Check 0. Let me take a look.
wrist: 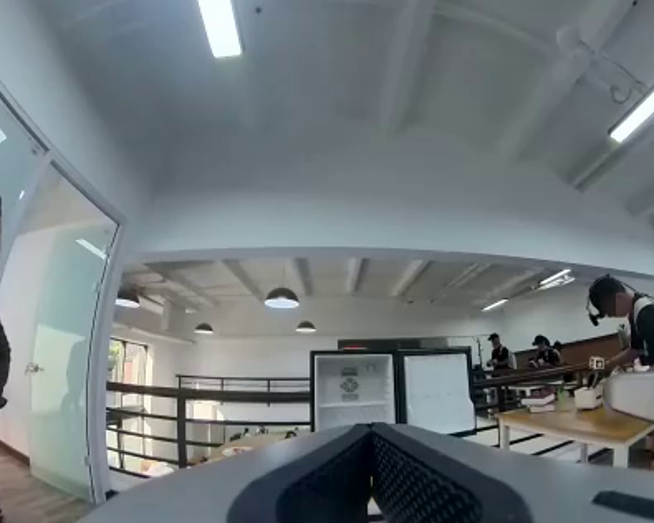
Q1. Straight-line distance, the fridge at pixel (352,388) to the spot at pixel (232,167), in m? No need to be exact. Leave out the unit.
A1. 2.3

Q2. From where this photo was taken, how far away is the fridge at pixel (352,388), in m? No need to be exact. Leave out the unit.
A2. 1.2

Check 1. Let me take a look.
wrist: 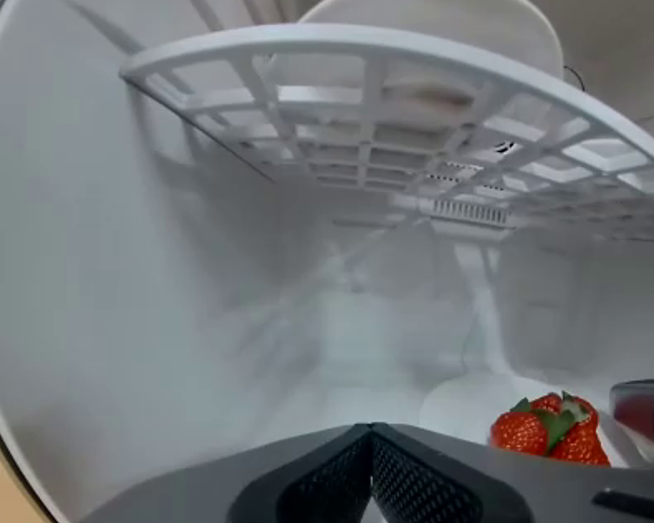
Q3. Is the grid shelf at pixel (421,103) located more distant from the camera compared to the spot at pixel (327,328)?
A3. Nope.

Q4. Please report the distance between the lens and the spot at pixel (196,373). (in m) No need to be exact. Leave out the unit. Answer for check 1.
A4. 0.1

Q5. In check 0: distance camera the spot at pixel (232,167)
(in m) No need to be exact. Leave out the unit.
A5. 2.5

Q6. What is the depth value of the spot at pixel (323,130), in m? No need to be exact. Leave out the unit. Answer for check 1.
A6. 0.1

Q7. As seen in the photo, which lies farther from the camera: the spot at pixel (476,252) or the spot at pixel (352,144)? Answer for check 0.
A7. spot at pixel (352,144)

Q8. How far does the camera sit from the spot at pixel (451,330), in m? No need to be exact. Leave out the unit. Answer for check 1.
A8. 0.2

